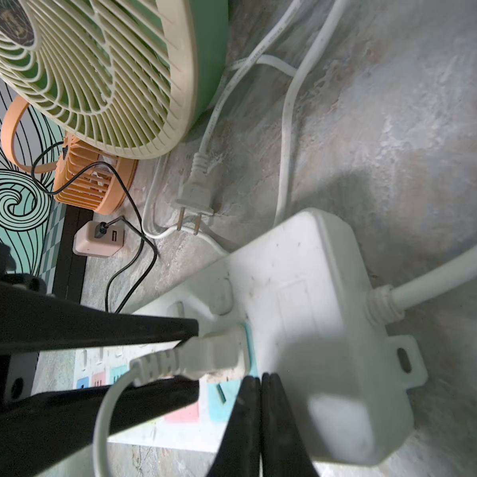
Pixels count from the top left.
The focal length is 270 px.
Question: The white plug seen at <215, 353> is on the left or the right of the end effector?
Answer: left

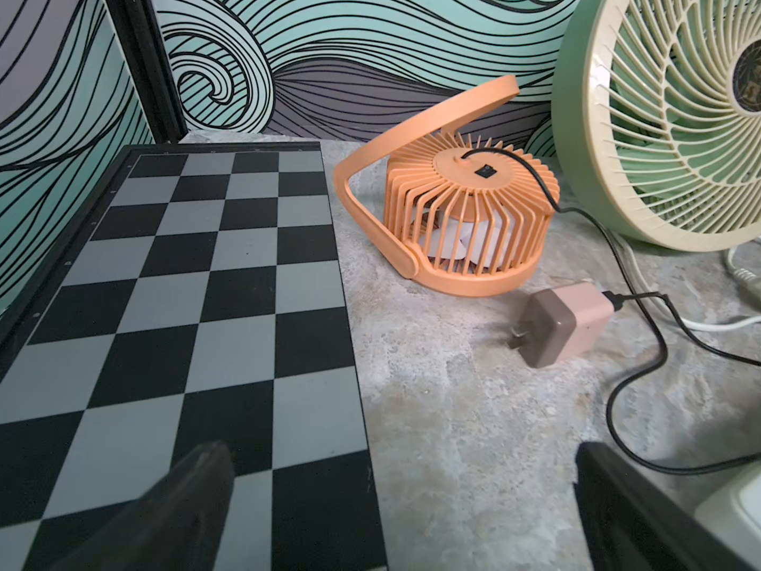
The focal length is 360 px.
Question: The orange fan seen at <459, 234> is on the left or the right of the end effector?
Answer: right

